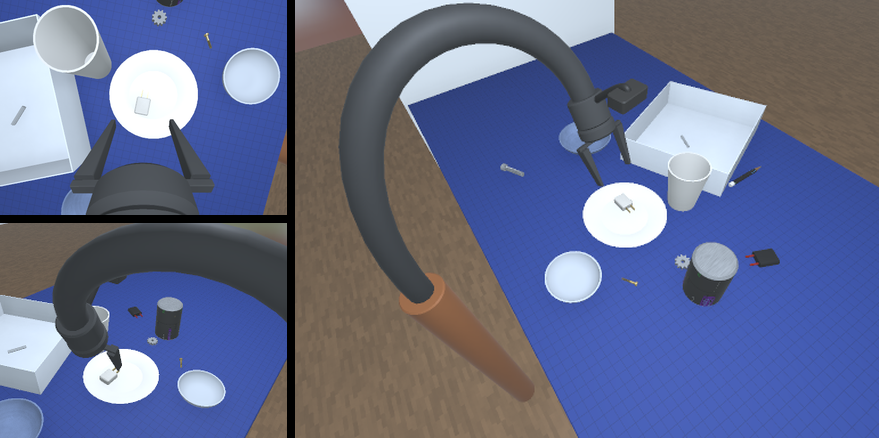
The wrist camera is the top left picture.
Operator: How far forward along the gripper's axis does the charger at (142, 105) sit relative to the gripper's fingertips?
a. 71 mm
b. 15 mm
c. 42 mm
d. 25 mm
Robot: a.
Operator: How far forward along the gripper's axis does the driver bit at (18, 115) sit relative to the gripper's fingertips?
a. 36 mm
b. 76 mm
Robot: b.
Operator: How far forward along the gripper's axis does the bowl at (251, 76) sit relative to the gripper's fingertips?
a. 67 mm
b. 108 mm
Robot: b.
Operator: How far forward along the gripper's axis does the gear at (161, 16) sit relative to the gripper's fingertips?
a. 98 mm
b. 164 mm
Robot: b.
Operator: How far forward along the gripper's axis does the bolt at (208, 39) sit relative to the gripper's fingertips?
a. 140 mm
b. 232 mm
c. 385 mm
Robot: a.
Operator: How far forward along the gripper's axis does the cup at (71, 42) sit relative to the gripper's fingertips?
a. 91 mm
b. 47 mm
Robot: a.
